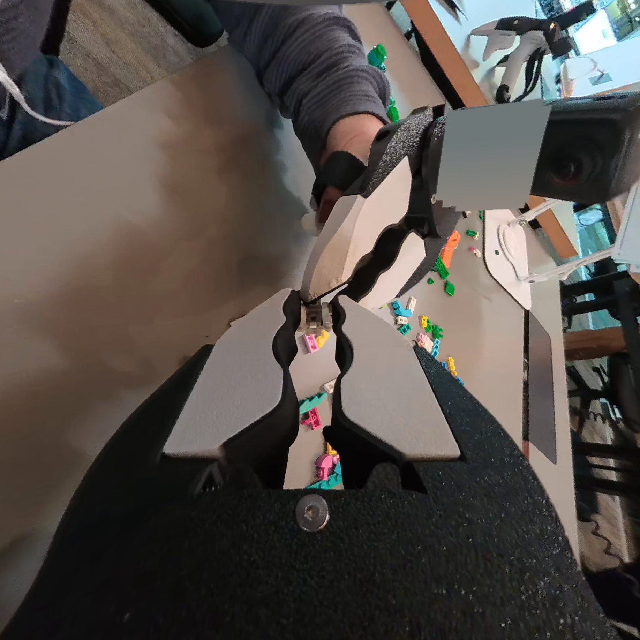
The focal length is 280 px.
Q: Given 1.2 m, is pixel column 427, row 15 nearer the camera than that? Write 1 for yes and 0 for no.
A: 1
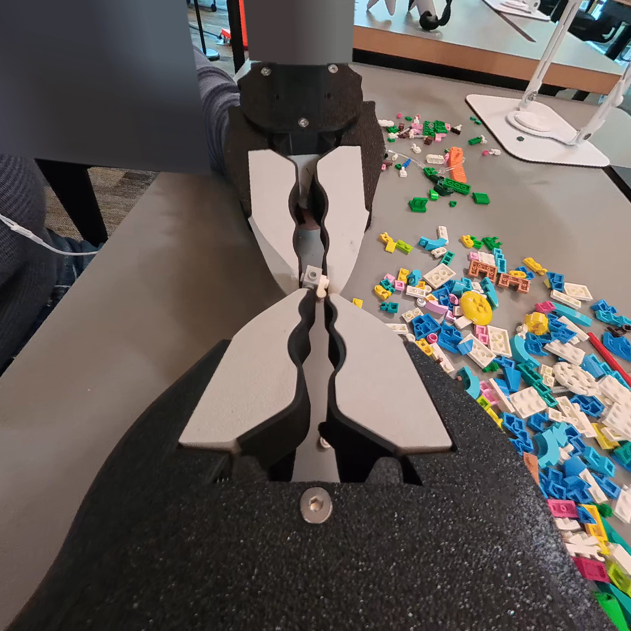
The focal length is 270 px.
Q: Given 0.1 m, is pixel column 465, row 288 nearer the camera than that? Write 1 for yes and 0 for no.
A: 0
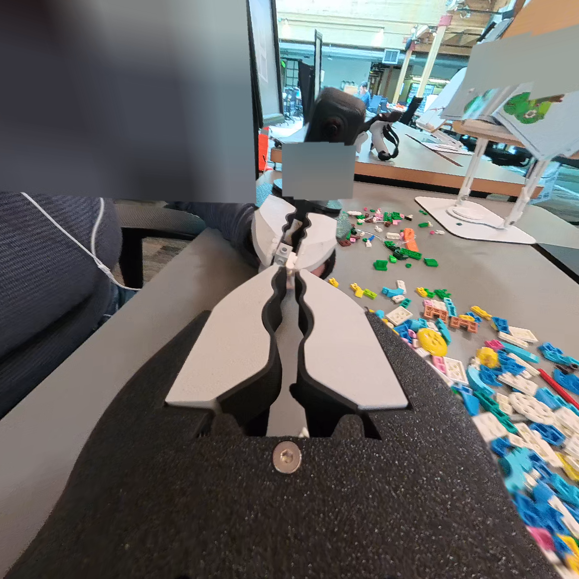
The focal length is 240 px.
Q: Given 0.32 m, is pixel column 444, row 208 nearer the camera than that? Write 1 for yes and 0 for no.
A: 0
